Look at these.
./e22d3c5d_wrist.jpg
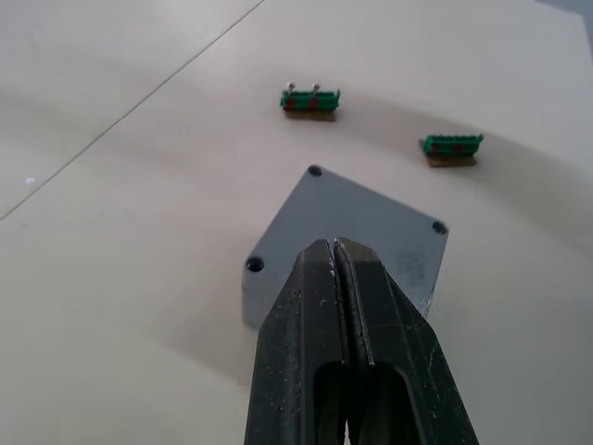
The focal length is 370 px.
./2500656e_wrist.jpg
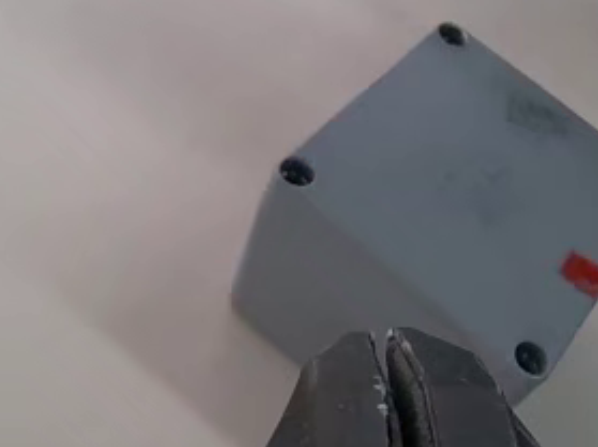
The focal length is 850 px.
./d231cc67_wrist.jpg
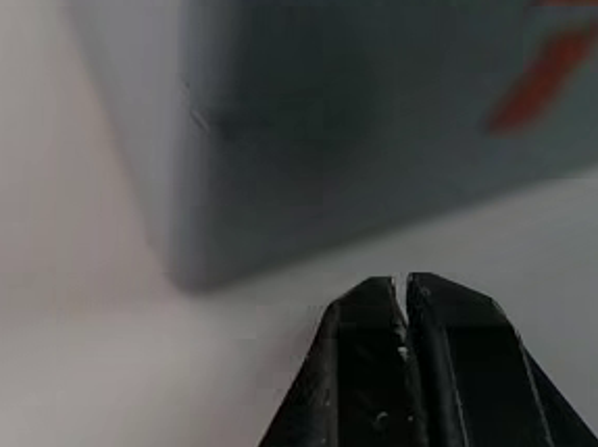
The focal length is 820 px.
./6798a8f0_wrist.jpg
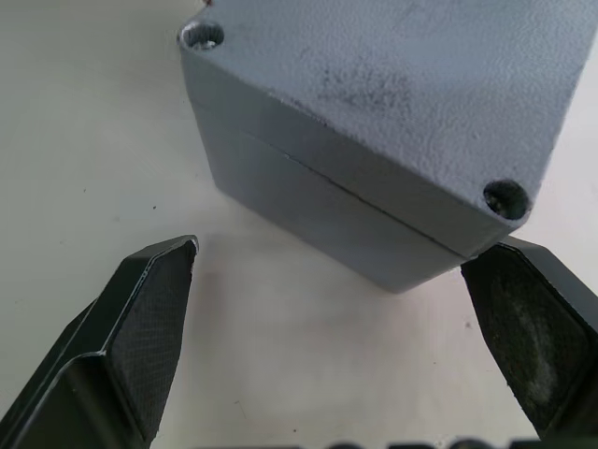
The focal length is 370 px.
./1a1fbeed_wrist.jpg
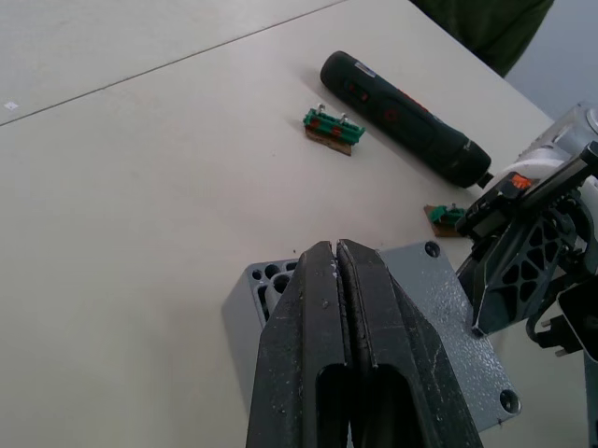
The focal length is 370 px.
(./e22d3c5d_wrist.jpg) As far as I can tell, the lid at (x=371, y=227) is 18 cm from the camera.
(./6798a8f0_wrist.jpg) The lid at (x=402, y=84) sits 6 cm from the camera.
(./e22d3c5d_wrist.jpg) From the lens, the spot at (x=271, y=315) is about 7 cm away.
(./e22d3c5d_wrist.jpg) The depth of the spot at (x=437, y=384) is 6 cm.
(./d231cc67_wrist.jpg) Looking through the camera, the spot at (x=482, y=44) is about 7 cm away.
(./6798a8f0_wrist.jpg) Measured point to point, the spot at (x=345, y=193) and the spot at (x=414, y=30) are 3 cm apart.
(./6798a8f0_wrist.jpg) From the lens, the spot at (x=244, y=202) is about 11 cm away.
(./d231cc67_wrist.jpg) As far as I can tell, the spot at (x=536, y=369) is 7 cm from the camera.
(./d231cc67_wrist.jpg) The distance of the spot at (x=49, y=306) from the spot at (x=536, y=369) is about 6 cm.
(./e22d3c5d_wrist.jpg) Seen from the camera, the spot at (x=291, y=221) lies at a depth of 17 cm.
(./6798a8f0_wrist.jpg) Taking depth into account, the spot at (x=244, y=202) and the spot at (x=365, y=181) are 5 cm apart.
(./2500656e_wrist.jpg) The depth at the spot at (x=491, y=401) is 7 cm.
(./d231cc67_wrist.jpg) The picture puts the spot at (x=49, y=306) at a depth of 10 cm.
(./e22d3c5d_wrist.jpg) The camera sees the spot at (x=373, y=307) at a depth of 7 cm.
